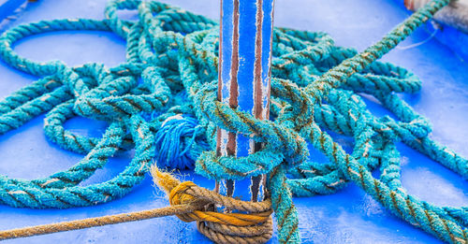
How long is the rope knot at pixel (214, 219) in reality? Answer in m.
It's about 0.24 m long.
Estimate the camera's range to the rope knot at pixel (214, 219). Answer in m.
Maybe 1.44 m.
